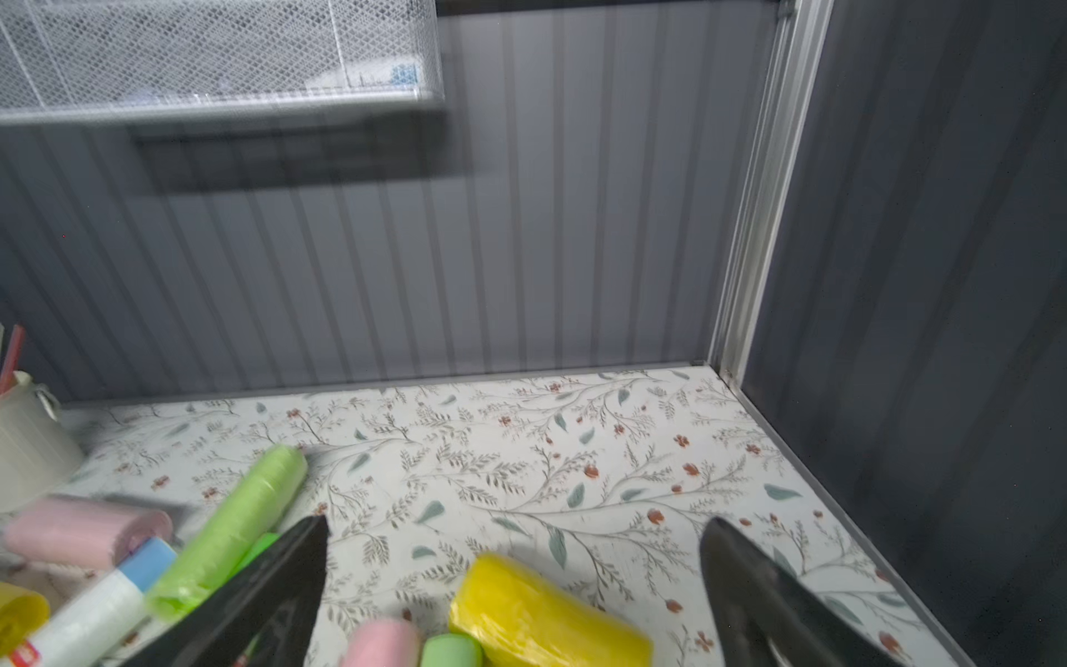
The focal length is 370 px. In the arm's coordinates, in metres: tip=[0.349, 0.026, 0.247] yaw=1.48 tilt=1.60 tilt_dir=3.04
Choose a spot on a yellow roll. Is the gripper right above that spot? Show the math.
Yellow roll: pixel (531, 623)
Going straight down, the gripper lands: below the picture
Gap right in the picture ≈ -0.001 m
Gap up in the picture ≈ 0.086 m
Picture right, in the arm's axes = (cos(yaw), sin(yaw)) = (cos(1.48), sin(1.48)) = (0.091, 0.996)
Picture up, in the arm's axes = (-sin(yaw), cos(yaw)) = (-0.996, 0.091)
Move = gap right × picture right + gap up × picture up = -0.001 × (0.091, 0.996) + 0.086 × (-0.996, 0.091) = (-0.086, 0.007) m
New position = tip + move = (0.349, 0.026) + (-0.086, 0.007) = (0.263, 0.033) m
Length of the move = √((-0.086)² + 0.007²) = 0.086 m
Lined up (within 0.02 m)? 0.086 ≥ 0.02, so no
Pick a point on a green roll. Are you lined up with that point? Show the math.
Green roll: pixel (250, 512)
Going straight down, the gripper lands: below the picture
Gap right in the picture ≈ -0.252 m
Gap up in the picture ≈ 0.176 m
Picture right, in the arm's axes = (cos(yaw), sin(yaw)) = (cos(1.48), sin(1.48)) = (0.091, 0.996)
Picture up, in the arm's axes = (-sin(yaw), cos(yaw)) = (-0.996, 0.091)
Move = gap right × picture right + gap up × picture up = -0.252 × (0.091, 0.996) + 0.176 × (-0.996, 0.091) = (-0.198, -0.235) m
New position = tip + move = (0.349, 0.026) + (-0.198, -0.235) = (0.151, -0.209) m
Length of the move = √((-0.198)² + (-0.235)²) = 0.307 m
Lined up (within 0.02 m)? 0.307 ≥ 0.02, so no
